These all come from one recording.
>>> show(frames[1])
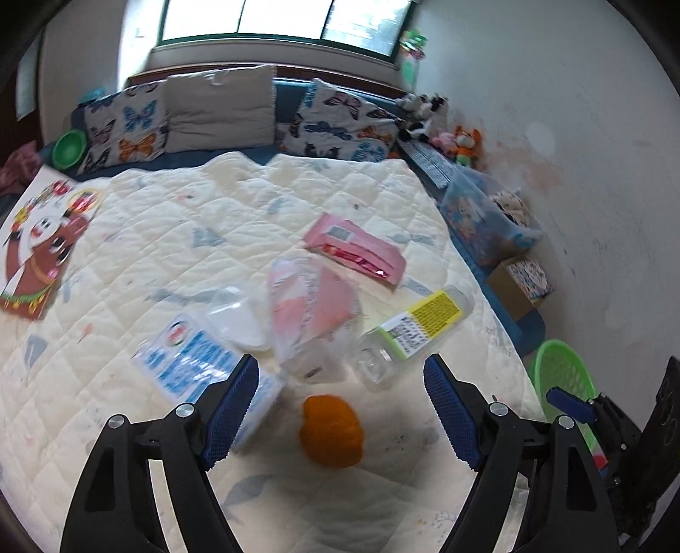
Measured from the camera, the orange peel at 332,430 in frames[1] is 17 centimetres away.
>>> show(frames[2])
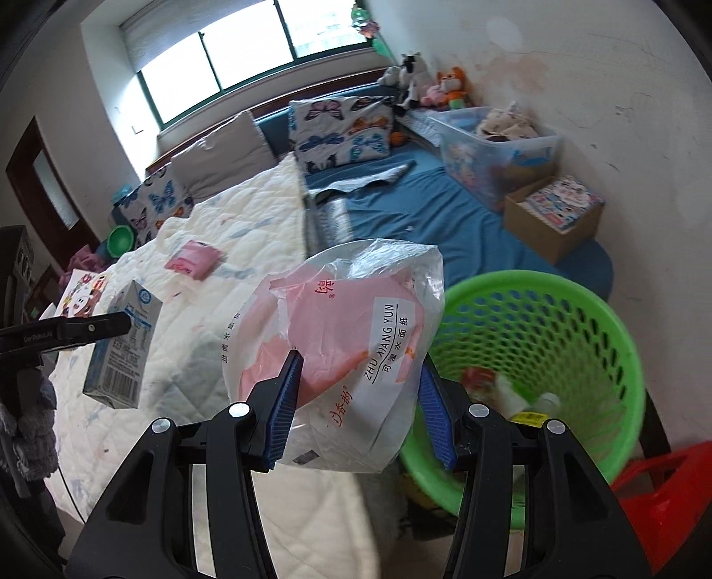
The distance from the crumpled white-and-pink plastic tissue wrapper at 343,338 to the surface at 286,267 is 24 centimetres.
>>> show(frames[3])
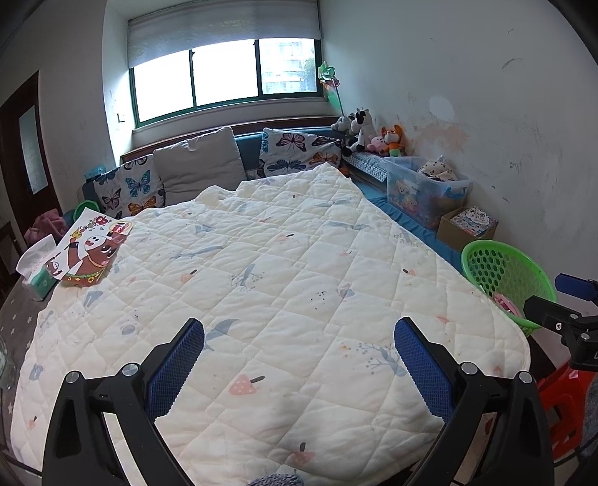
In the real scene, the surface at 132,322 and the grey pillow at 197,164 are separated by 142 centimetres, point to point.
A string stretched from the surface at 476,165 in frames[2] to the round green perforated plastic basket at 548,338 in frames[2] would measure 65 centimetres.
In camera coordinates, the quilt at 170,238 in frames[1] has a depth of 28 centimetres.
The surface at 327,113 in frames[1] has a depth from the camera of 119 centimetres.
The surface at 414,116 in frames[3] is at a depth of 121 centimetres.
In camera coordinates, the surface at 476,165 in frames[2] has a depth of 75 centimetres.
